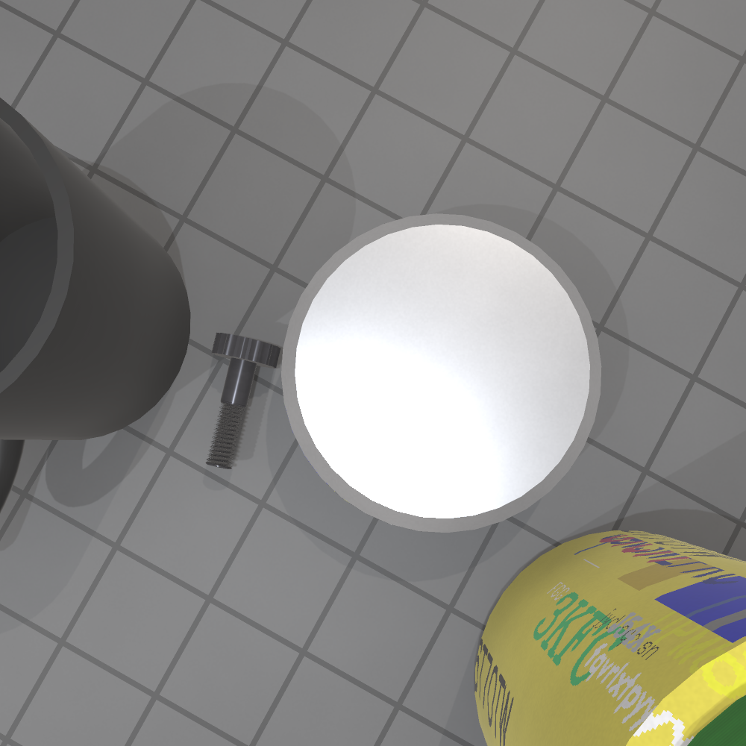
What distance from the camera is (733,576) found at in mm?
166

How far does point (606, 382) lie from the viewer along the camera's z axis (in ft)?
0.86

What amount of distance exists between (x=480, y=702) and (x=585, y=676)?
8.8cm

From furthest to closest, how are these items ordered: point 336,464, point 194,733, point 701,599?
point 194,733 → point 336,464 → point 701,599

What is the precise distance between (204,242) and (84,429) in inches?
2.72

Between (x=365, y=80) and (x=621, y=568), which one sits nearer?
(x=621, y=568)

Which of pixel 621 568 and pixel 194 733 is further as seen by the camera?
pixel 194 733

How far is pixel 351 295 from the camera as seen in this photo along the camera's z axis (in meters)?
0.23

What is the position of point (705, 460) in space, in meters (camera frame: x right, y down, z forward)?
(0.099, 0.026, 0.260)

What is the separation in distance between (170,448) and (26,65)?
127 mm

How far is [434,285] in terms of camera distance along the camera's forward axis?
229mm

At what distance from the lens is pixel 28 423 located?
19.0 cm

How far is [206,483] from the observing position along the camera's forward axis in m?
0.26

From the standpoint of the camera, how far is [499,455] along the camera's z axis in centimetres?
22.5

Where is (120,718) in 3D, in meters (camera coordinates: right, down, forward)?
(-0.074, 0.101, 0.254)

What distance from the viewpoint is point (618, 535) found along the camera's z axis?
24.2cm

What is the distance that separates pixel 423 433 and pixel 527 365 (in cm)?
3.2
